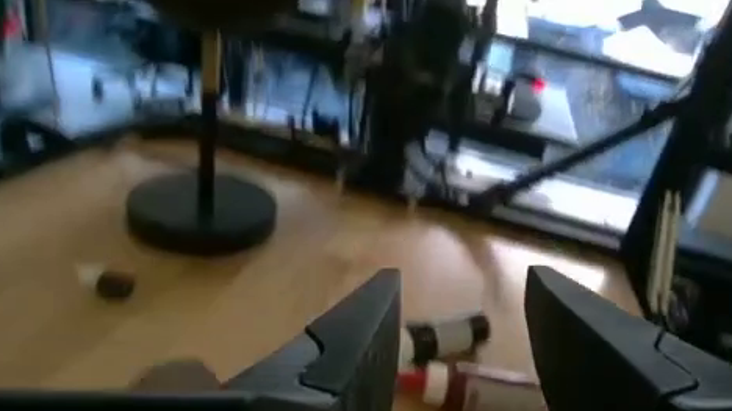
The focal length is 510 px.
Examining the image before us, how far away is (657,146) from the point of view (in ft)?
2.115

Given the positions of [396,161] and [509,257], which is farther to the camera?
[396,161]

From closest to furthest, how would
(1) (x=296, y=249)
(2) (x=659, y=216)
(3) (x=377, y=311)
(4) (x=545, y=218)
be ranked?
(3) (x=377, y=311)
(1) (x=296, y=249)
(2) (x=659, y=216)
(4) (x=545, y=218)

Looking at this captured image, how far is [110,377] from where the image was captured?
0.373m

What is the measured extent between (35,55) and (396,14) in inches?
167.58

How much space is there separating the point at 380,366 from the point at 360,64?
478mm

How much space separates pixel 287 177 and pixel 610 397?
0.686 metres

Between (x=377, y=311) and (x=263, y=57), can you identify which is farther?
(x=263, y=57)

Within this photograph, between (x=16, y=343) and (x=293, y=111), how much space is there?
24.73 inches

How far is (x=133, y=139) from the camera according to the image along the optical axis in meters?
0.748

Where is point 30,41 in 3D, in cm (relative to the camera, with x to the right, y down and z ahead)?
(-248.5, -122.4, 393.8)

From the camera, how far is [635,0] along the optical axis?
2.732 m

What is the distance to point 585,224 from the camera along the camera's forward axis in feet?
2.391

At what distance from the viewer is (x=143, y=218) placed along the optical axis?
520 millimetres

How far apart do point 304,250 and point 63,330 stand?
0.237 m

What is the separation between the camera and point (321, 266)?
1.794 ft

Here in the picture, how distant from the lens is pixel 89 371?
0.374 m

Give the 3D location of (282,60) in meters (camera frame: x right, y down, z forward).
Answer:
(-0.173, -0.304, 1.072)

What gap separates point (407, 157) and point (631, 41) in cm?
270.4

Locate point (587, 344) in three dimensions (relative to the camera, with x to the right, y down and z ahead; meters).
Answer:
(0.033, 0.021, 0.073)

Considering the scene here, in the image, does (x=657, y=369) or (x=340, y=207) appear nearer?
(x=657, y=369)

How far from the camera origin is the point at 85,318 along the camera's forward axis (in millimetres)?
421

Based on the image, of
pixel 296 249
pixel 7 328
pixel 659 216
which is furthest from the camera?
pixel 659 216
